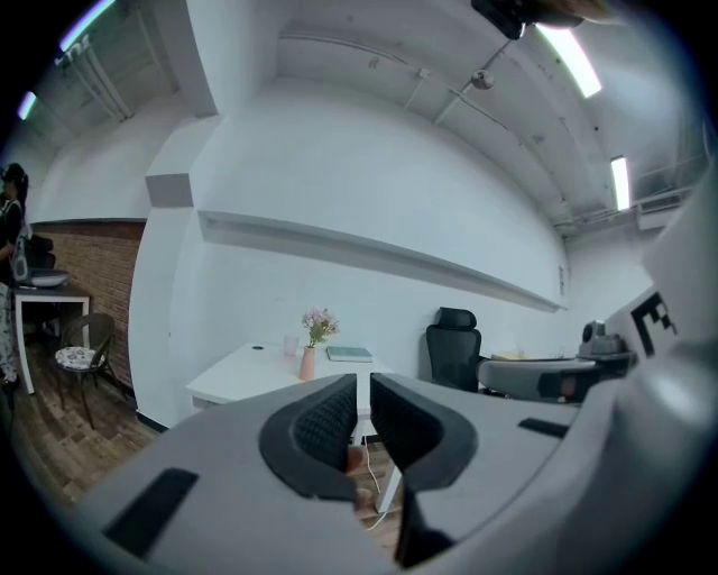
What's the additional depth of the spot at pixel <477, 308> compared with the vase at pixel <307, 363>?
83.0 centimetres
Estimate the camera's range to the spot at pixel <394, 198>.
109.1 centimetres
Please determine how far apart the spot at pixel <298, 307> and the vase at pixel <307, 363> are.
48.7 centimetres
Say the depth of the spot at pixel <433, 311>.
127.9 centimetres
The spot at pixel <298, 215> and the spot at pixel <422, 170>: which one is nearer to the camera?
the spot at pixel <298, 215>
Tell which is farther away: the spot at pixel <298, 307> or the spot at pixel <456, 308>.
the spot at pixel <456, 308>
